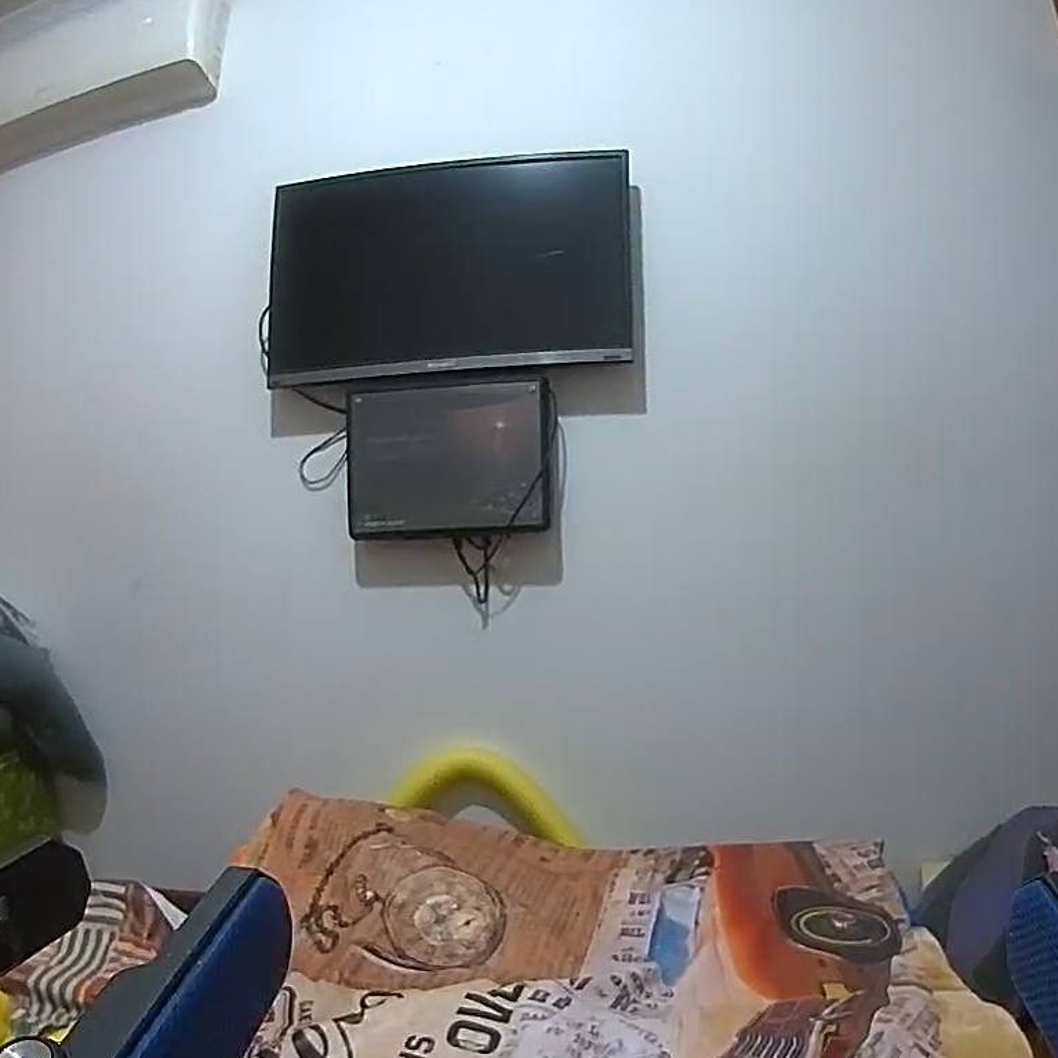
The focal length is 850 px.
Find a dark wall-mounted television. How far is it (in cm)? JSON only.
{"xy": [451, 266], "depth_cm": 149.1}
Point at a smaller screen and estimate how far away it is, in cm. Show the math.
Pixel: (451, 455)
Opposite edges: (448, 384), (458, 541)
Size in pixels = √((458 - 448)² + (541 - 384)²) = 157 px
Physical size ≈ 29.8 cm
Depth = focal length · physical size / size in pixels = 850 · 29.8 / 157 = 161.3 cm
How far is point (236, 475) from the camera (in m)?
1.599
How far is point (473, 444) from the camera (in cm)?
153.2
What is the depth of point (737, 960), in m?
0.832
